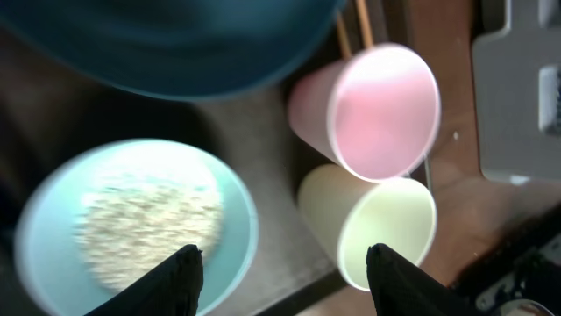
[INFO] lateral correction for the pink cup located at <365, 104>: right
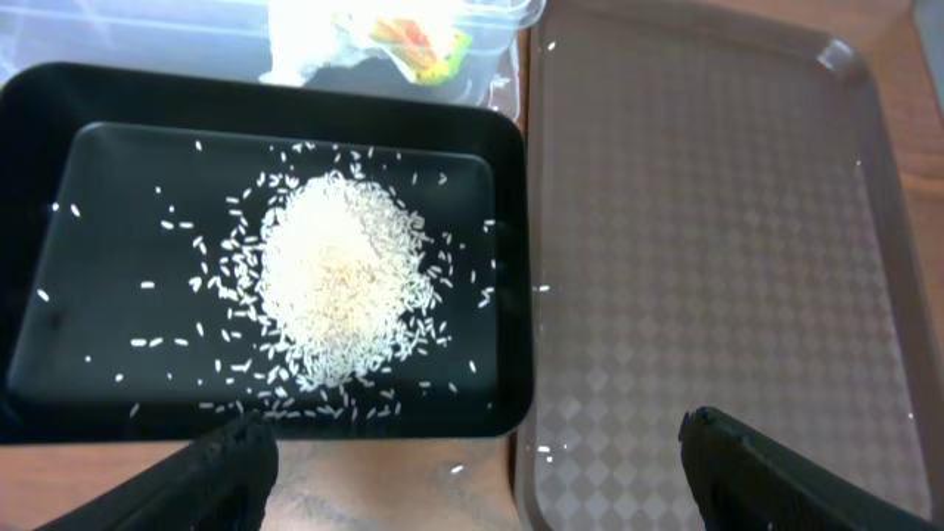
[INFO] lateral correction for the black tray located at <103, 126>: left
